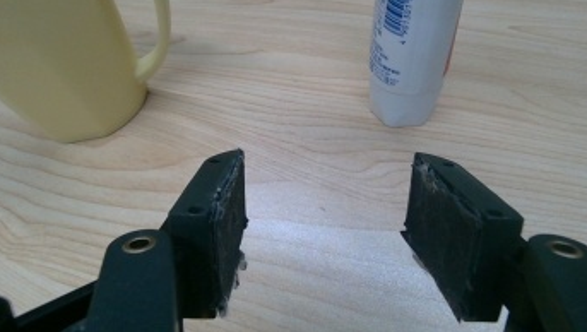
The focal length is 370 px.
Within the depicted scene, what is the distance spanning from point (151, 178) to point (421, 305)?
0.148 m

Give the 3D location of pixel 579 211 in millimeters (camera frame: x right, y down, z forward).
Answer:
(126, 20, 162)

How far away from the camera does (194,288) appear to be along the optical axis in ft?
0.253

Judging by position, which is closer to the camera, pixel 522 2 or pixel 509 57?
pixel 509 57

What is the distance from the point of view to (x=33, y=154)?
22.5 cm

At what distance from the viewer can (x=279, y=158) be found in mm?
199

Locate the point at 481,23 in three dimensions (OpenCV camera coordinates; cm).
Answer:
(12.6, -9.6, 24.7)

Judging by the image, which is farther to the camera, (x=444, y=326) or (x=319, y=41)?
(x=319, y=41)

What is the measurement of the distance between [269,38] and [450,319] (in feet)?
0.686

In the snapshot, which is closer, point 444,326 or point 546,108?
point 444,326

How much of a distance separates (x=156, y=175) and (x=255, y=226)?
67mm

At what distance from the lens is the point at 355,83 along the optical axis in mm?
226

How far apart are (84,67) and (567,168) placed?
0.243 m

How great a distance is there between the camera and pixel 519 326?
0.226ft

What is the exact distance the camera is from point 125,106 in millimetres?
222

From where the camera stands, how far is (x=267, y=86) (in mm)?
235

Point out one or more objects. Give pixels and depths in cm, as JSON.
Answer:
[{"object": "tube", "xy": [413, 40], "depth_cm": 15.4}, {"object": "mug", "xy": [45, 57], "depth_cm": 17.4}]

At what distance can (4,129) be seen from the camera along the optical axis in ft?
0.796
